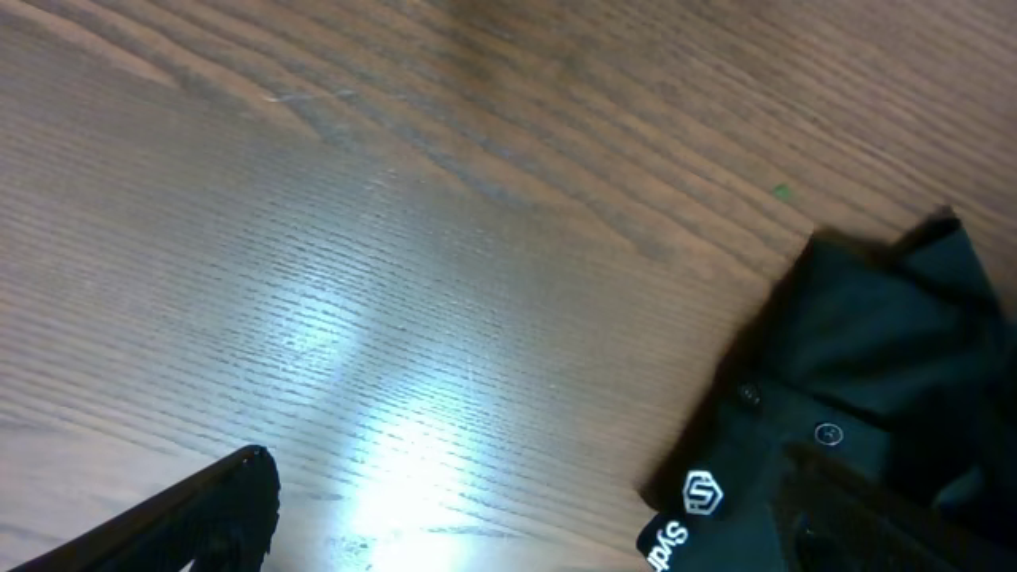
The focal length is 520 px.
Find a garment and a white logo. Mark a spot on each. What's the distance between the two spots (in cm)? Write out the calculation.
Garment: at (866, 366), depth ≈ 25.9 cm
White logo: at (701, 493), depth ≈ 27.2 cm
Offset in the image plane ≈ 10.5 cm
Depth offset = 27.2 - 25.9 = 1.3 cm
Distance = √(offset in the image plane² + depth offset²) = √(10.5² + 1.3²) = 10.6 cm
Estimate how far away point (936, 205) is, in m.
0.275
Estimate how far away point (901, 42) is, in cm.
24.8
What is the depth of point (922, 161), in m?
0.267
